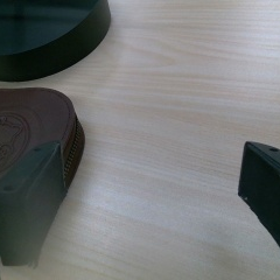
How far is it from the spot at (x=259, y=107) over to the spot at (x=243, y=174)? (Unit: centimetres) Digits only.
9.7

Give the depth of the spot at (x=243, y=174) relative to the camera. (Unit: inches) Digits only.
3.8

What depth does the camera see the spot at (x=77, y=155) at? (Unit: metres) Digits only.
0.161

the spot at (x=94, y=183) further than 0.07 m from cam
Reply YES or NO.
YES

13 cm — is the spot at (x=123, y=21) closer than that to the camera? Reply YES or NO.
NO

